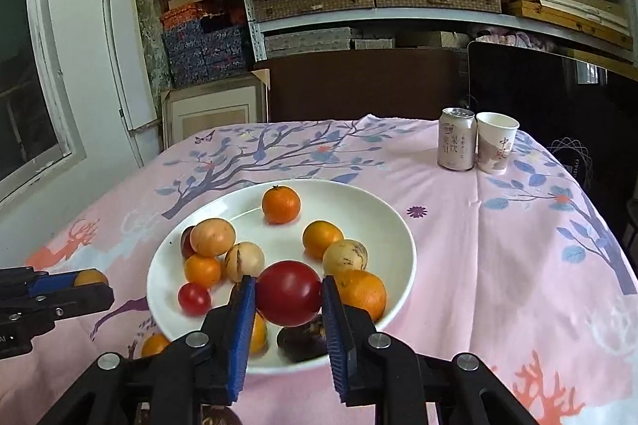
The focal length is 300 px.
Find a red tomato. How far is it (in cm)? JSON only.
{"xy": [288, 297], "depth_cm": 12.5}
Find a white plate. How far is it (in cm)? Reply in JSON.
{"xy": [366, 219], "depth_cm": 31.5}
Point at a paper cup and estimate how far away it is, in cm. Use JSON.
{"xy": [497, 130], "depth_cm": 34.0}
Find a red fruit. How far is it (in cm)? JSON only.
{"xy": [187, 250], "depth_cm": 29.2}
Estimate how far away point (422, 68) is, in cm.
99.4
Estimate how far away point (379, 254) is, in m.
0.272
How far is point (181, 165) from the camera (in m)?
0.594
